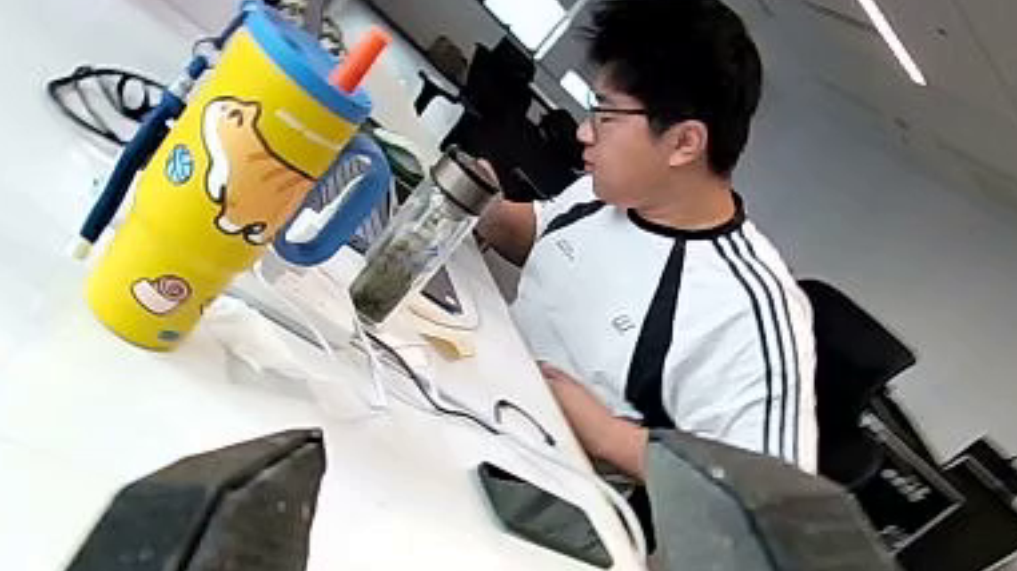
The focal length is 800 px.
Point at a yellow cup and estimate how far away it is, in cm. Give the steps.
Pixel: (262, 126)
Endpoints: (159, 347), (330, 76)
Apparent size = √((330 − 159)² + (347 − 76)²) = 320 px
True size ≈ 19.6 cm
Depth = focal length × true size / apparent size = 800 × 19.6 / 320 = 49.0 cm
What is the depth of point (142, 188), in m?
0.482
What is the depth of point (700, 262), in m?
1.042
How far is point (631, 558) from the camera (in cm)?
74.8
